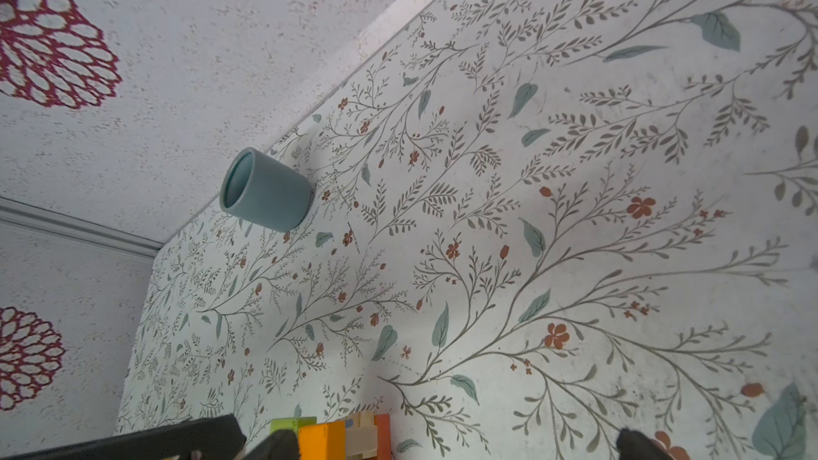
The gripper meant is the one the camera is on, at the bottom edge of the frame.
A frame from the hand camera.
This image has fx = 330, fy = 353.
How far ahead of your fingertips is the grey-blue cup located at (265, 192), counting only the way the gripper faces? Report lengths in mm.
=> around 306 mm
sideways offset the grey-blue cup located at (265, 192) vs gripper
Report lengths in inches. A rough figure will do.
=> 8 in to the left
